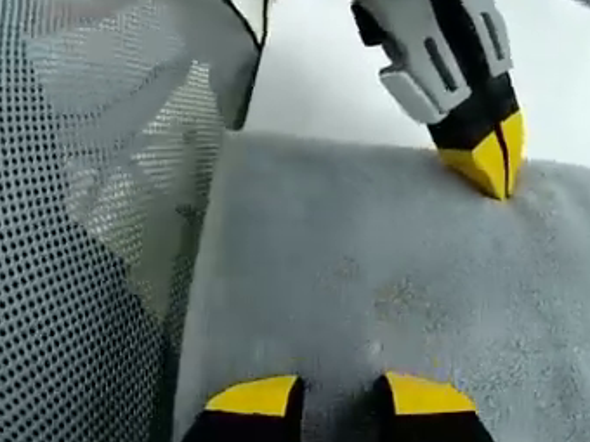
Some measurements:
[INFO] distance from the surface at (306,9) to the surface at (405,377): 36.0 centimetres
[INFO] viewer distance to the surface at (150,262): 14.4 centimetres
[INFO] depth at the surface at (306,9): 33.9 centimetres
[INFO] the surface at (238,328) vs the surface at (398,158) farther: the surface at (398,158)
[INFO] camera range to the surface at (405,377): 10.5 centimetres
